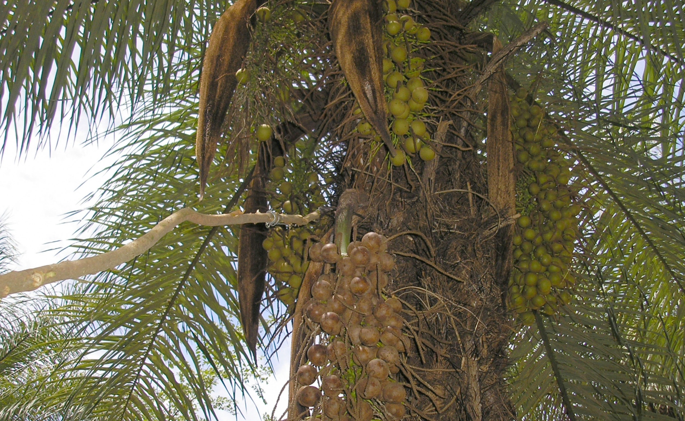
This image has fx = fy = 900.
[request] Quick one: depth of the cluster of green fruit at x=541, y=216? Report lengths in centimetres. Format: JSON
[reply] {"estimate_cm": 243.5}
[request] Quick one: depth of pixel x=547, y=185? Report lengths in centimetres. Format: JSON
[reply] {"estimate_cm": 244.2}
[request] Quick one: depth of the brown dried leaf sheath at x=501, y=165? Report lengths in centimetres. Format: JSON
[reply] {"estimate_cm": 222.8}
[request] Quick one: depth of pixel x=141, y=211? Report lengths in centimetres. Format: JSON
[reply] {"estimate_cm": 320.9}
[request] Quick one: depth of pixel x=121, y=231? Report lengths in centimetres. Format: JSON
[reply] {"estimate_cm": 318.9}
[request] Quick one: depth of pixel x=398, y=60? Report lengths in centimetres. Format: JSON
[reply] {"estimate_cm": 211.4}
